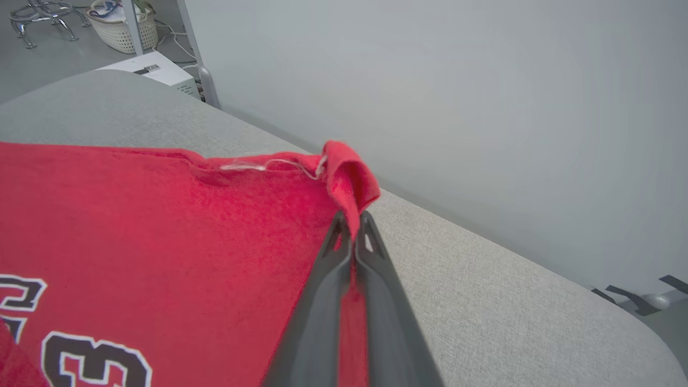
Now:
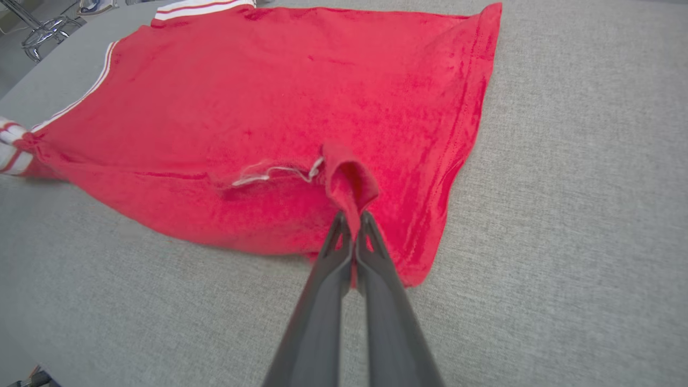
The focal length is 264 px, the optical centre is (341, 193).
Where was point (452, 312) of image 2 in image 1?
out of view
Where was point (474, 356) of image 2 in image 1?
out of view
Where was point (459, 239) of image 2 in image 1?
out of view
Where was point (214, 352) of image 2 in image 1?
out of view
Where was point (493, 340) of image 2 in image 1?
out of view
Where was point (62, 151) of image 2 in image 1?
out of view
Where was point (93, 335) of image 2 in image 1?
out of view
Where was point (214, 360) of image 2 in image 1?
out of view
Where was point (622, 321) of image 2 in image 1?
out of view
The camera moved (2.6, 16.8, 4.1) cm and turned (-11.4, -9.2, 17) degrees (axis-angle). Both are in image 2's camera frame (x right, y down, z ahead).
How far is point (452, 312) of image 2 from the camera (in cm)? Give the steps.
Same point in image 1: out of view, so can't triangulate
Depth by eye ≈ 14.3 cm
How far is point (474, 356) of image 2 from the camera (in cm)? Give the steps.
Same point in image 1: out of view, so can't triangulate
Depth by eye ≈ 13.4 cm
